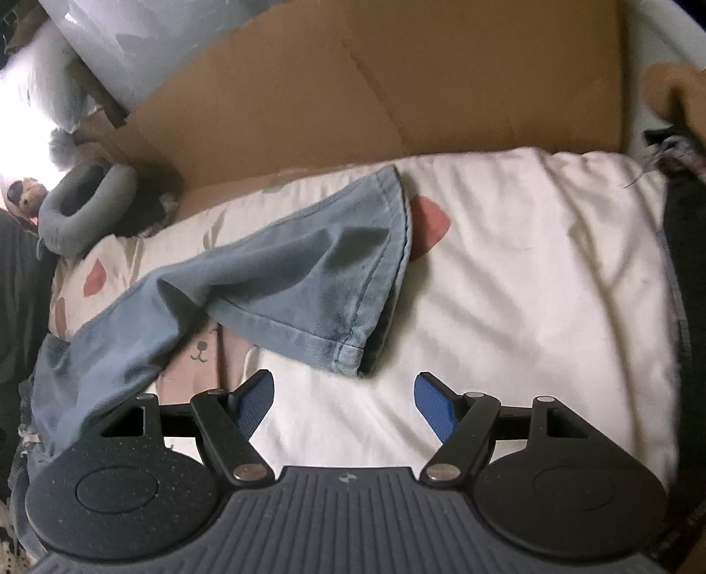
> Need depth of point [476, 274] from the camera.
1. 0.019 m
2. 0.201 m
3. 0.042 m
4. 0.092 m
2. 0.201 m
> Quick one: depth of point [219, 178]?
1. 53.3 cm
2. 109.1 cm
1. 53.3 cm
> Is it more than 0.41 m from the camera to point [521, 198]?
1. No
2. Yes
1. No
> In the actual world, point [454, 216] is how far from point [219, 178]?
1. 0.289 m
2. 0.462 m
2. 0.462 m
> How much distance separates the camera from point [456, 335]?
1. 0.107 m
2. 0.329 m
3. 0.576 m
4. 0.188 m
4. 0.188 m
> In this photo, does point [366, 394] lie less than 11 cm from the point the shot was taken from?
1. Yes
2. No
2. No
